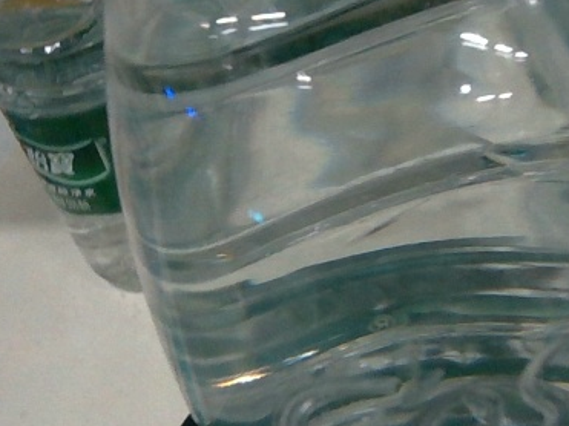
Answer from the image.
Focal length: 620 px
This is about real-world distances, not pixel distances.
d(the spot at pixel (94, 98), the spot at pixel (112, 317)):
12.4 cm.
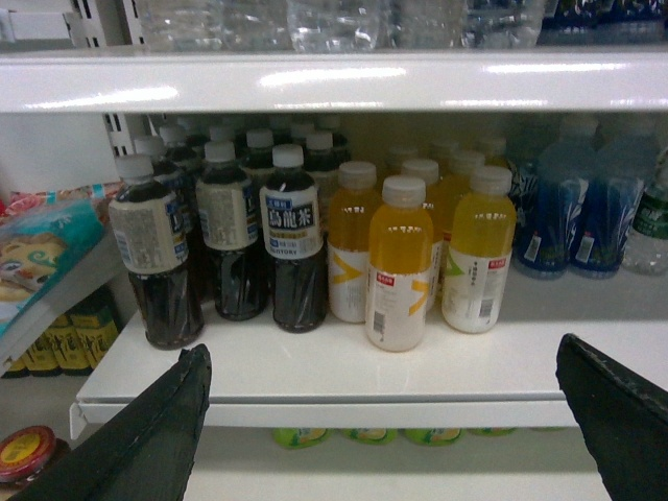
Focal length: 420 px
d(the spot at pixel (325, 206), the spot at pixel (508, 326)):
26.1 cm.
